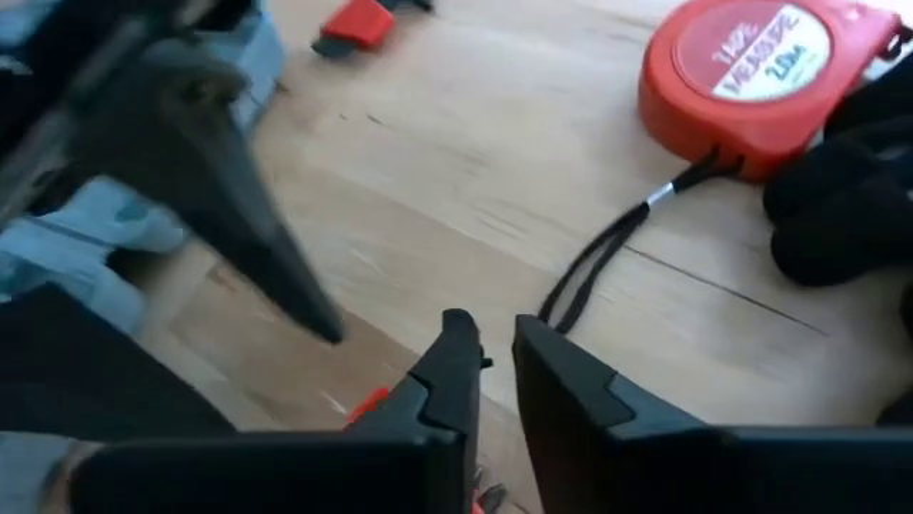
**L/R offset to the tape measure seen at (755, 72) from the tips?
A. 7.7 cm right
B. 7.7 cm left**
A. 7.7 cm right

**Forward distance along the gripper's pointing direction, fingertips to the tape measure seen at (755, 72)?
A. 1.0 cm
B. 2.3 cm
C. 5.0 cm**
C. 5.0 cm

